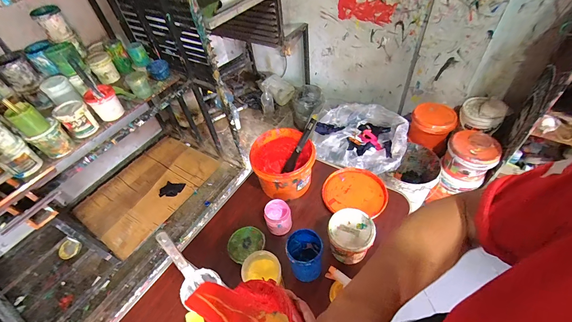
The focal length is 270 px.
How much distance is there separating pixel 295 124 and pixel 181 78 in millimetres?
978

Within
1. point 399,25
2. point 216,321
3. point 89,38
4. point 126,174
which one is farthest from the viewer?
point 126,174

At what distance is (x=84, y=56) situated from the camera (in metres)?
1.42

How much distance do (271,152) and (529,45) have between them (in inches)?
45.51

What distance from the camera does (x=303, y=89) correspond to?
82.83 inches

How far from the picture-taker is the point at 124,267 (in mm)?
1465

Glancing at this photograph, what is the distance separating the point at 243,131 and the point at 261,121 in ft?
0.57

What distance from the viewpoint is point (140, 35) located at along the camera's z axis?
144.6 centimetres

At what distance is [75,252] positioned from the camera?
1.60 meters

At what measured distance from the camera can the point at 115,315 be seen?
4.305ft

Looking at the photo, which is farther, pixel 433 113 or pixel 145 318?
pixel 433 113

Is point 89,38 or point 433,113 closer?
point 433,113

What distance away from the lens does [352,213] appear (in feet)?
2.54

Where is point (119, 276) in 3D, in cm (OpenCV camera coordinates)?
(-89.6, 62.1, 143.5)

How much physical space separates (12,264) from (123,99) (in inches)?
48.56

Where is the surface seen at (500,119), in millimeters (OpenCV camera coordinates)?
(1017, -197, 1264)

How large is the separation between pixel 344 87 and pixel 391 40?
463mm

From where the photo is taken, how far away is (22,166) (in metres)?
1.04

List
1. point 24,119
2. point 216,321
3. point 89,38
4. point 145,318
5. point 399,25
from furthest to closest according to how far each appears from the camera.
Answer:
1. point 89,38
2. point 399,25
3. point 24,119
4. point 145,318
5. point 216,321

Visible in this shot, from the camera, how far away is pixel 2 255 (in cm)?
161.1

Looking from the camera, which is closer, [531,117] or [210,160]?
[531,117]

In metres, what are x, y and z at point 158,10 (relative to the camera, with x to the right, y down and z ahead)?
(-0.575, -0.680, 1.201)

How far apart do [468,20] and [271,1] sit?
0.96 metres
